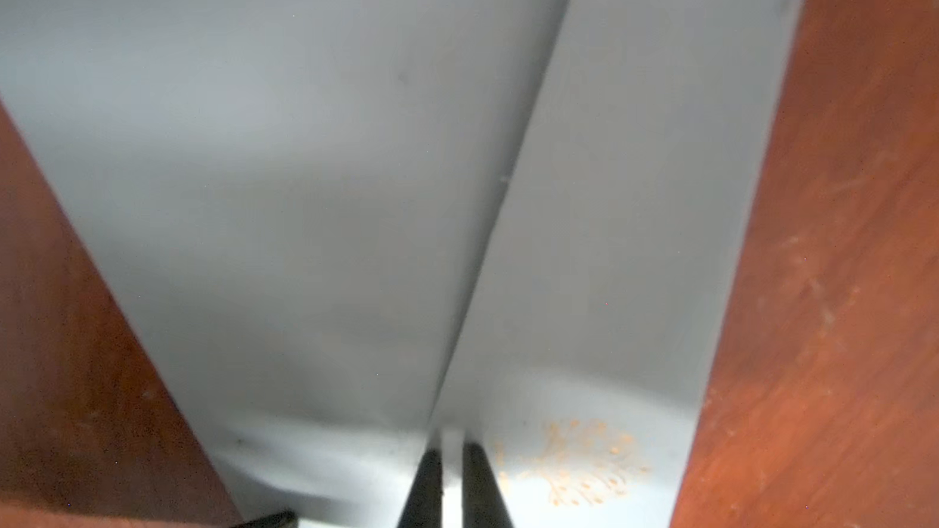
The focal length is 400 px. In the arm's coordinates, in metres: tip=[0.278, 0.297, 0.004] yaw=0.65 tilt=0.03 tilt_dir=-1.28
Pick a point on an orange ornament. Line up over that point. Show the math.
Orange ornament: at (580, 463)
Going straight down, the gripper lands at: (446, 472)
Offset right in the image ≈ 0.031 m
Offset up in the image ≈ 0.004 m
Image right, in the arm's axes = (cos(yaw), sin(yaw)) = (cos(0.65), sin(0.65)) = (0.796, 0.605)
Image up, in the arm's axes = (-sin(yaw), cos(yaw)) = (-0.605, 0.796)
Move = offset right × image right + offset up × image up = 0.031 × (0.796, 0.605) + 0.004 × (-0.605, 0.796) = (0.022, 0.022) m
Goal = tip + move = (0.278, 0.297) + (0.022, 0.022) = (0.300, 0.319) m
Distance to move = √(0.022² + 0.022²) = 0.031 m
Lined up before moving (within 0.02 m)? 0.031 ≥ 0.02, so no
